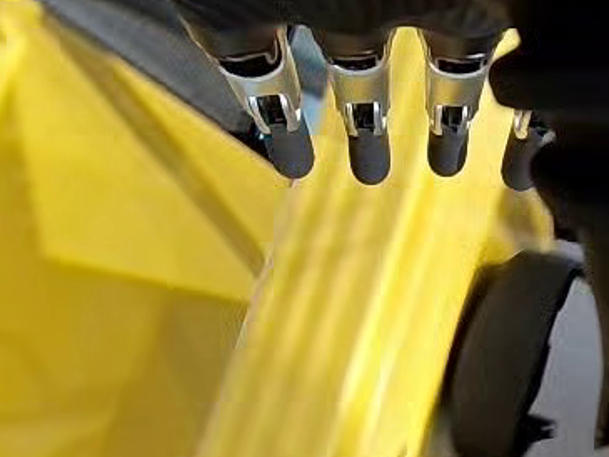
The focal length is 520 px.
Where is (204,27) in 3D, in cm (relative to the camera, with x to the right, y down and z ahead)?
(-1.7, -3.5, 10.3)

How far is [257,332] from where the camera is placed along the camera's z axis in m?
0.186

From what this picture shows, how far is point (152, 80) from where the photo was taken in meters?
0.581

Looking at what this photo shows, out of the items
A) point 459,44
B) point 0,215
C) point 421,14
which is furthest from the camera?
point 0,215

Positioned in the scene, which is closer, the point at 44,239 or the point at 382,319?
the point at 382,319

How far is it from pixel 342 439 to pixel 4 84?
42.7 cm

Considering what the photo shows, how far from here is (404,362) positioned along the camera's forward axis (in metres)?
0.190

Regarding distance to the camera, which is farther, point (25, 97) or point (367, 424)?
point (25, 97)

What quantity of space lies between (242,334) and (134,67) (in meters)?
0.445

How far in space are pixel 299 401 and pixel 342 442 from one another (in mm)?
20

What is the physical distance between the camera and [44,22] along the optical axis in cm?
49.8

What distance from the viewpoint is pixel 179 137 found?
0.599 metres

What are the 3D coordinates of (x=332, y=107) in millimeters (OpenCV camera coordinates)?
(11, -43, 195)

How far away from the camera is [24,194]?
0.476 metres

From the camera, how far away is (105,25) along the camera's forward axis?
553 mm

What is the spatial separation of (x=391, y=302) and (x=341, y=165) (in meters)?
0.051

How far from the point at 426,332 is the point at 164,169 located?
433 millimetres

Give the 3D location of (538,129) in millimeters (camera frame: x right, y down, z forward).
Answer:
(65, -28, 143)

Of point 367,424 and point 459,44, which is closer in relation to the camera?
point 459,44

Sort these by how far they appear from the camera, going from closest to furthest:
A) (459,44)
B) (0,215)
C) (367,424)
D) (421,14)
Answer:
(421,14) → (459,44) → (367,424) → (0,215)

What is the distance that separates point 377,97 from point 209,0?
0.223 feet

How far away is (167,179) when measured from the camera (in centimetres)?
58.4

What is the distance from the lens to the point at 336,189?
0.187 meters
